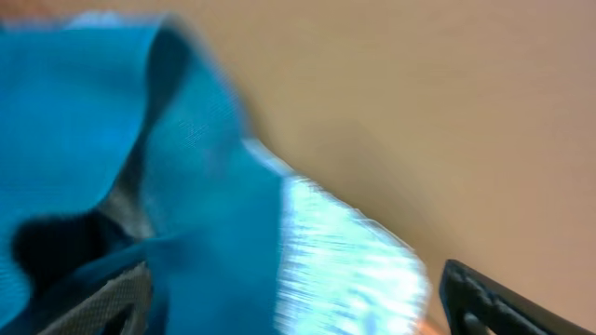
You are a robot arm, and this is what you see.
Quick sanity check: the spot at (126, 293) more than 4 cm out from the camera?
Yes

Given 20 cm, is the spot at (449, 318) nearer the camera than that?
Yes

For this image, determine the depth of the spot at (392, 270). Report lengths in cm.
I'd estimate 18.2 cm.

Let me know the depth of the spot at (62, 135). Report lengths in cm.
It's roughly 11.2 cm from the lens.

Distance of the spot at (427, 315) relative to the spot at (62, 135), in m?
Roughly 0.292 m in a straight line.

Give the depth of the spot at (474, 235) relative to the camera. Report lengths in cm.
About 17.9 cm.

